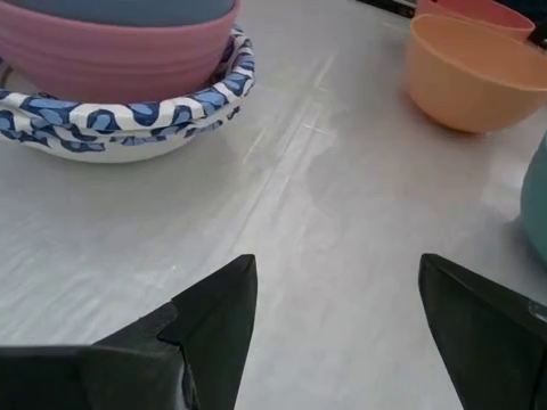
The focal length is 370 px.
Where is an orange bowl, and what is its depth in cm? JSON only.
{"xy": [484, 79], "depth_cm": 32.6}
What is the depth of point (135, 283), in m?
0.189
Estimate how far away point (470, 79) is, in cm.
33.8
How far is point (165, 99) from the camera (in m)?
0.206
